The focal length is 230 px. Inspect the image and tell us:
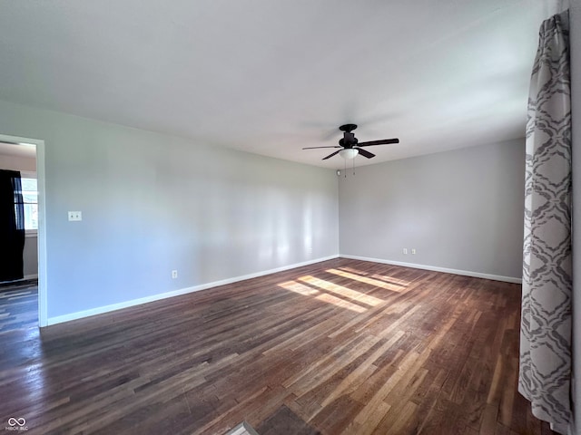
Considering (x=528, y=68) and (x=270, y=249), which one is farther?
(x=270, y=249)

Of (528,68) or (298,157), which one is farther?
(298,157)

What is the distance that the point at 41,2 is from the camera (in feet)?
4.29

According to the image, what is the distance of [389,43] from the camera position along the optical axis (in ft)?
5.46

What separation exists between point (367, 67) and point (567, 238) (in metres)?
1.75

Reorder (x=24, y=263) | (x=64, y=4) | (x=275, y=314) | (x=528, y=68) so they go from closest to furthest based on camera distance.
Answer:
(x=64, y=4)
(x=528, y=68)
(x=275, y=314)
(x=24, y=263)

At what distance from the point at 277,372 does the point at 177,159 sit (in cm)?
330

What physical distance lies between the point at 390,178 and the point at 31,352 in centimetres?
627

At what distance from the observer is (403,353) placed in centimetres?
211

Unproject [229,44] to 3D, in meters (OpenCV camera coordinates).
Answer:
(-0.44, -1.24, 1.65)

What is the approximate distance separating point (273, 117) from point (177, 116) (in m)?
1.20

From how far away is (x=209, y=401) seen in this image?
5.26ft

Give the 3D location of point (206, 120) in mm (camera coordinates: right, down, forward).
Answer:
(-1090, -1267, 2975)

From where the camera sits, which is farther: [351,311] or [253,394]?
[351,311]

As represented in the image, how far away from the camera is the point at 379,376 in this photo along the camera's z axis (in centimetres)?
182

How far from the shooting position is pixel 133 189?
3287 mm

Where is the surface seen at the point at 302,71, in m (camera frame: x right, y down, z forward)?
(0.11, -1.26, 1.96)

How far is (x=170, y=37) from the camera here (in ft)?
5.17

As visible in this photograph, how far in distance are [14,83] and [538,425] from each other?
4822 mm

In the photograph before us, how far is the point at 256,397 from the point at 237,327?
1063 millimetres

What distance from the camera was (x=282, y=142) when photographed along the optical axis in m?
3.96

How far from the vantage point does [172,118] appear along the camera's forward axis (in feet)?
9.55

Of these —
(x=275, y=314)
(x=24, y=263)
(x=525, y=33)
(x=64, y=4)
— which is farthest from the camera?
(x=24, y=263)
